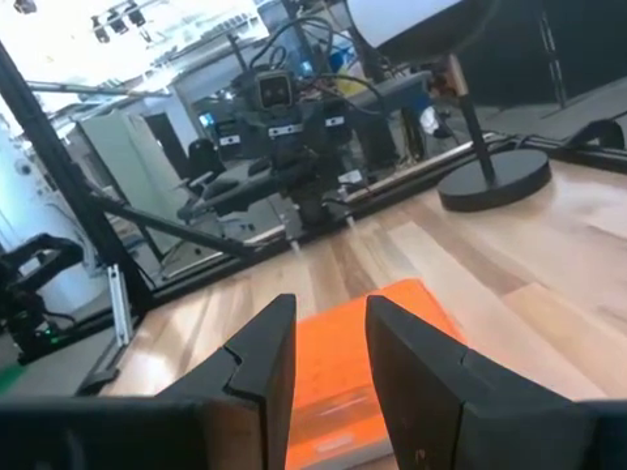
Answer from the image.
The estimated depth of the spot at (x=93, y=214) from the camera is 71.4 centimetres.
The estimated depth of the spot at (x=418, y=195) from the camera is 74.4 centimetres.
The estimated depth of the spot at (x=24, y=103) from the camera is 65.8 centimetres.
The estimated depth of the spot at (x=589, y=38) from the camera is 373.8 centimetres.
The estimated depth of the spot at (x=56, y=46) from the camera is 404.1 centimetres.
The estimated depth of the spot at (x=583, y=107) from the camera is 364.6 centimetres.
